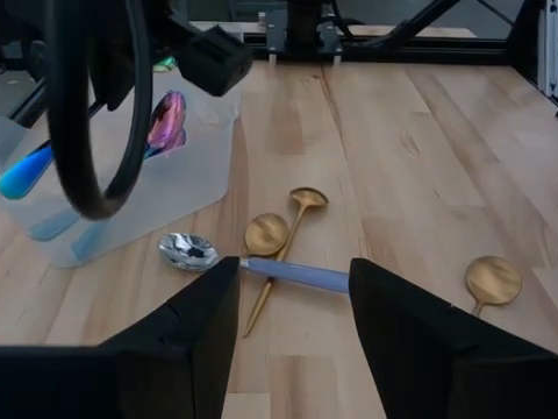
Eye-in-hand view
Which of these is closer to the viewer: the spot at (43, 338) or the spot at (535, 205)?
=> the spot at (43, 338)
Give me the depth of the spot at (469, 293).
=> 31.3 centimeters
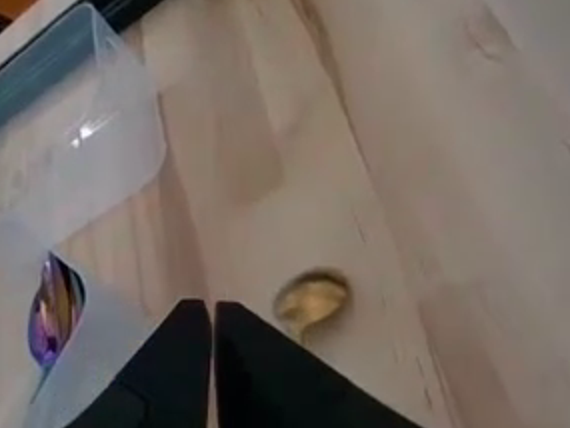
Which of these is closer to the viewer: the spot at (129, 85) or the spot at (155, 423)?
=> the spot at (155, 423)
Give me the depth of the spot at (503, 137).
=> 33.9 centimeters
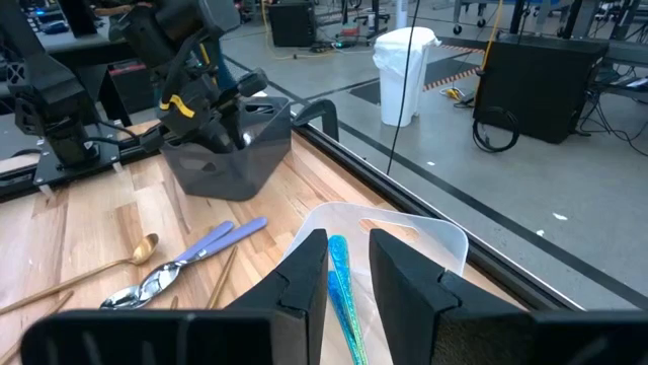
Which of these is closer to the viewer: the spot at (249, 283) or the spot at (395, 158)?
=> the spot at (249, 283)
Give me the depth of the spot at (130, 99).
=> 282.7 centimeters
